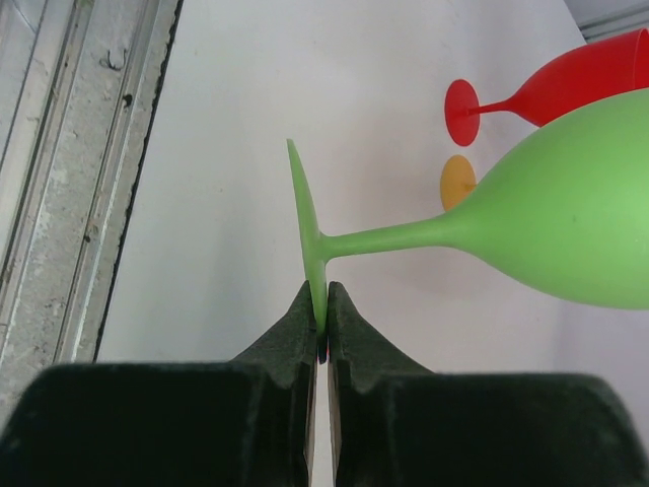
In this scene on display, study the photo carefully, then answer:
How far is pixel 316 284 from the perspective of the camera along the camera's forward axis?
4.90 inches

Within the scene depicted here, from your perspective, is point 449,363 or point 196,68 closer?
point 196,68

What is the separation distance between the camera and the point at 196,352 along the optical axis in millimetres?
258

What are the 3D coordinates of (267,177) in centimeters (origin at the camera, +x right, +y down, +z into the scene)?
(-4.4, -4.8, 28.6)

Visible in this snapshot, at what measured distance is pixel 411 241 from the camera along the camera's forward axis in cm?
12.8

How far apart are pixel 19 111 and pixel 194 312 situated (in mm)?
142

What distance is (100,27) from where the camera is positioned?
0.21 metres

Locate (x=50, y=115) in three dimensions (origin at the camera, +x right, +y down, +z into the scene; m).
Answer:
(-0.141, -0.065, 0.198)

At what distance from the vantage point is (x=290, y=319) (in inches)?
4.08

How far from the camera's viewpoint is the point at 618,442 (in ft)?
0.10

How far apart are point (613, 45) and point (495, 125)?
18.7 centimetres

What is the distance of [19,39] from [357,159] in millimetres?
236

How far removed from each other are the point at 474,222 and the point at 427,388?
9.9cm

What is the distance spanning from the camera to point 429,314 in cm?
43.3

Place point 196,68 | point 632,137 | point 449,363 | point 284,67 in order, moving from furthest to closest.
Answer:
1. point 449,363
2. point 284,67
3. point 196,68
4. point 632,137

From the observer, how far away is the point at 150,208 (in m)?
0.23

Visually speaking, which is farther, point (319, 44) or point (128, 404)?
point (319, 44)
